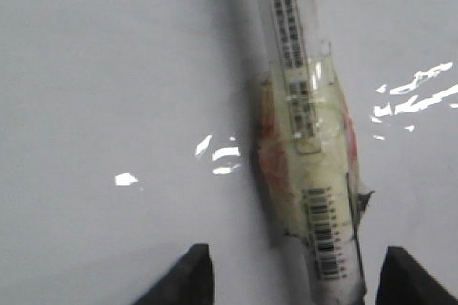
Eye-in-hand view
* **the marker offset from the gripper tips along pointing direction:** 11 millimetres.
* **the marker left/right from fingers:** 3 millimetres right.
